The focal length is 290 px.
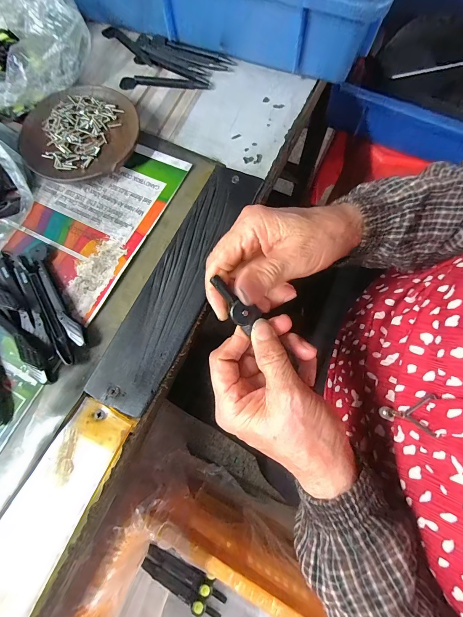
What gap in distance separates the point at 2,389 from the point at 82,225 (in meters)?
0.151

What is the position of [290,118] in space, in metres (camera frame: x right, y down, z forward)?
(0.062, -0.199, 0.301)

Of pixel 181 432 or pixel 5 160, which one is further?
pixel 181 432

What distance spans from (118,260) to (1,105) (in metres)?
0.211

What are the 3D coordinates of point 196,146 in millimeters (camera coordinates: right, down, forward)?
(-36, -166, 293)

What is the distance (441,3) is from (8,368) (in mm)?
776

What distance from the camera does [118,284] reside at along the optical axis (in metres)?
0.245

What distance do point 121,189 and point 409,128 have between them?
39.8 cm

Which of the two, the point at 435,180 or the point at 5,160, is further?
the point at 5,160

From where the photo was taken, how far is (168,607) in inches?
15.91

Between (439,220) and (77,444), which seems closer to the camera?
(77,444)

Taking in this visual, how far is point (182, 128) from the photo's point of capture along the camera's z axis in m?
0.302

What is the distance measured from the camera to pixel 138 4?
32.1 centimetres

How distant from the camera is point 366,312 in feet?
1.043

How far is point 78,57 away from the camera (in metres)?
0.306

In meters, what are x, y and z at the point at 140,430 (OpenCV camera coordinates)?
(-0.071, 0.095, 0.223)

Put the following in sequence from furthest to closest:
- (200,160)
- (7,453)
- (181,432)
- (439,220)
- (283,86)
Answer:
(181,432) > (283,86) > (200,160) > (439,220) > (7,453)

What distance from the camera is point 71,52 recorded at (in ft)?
0.987

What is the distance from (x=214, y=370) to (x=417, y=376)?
15.6 centimetres

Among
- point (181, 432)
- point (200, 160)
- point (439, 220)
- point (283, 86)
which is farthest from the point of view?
point (181, 432)

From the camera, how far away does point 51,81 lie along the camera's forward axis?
0.980 feet

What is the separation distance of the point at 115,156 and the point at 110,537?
0.398 meters

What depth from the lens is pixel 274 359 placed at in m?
0.197
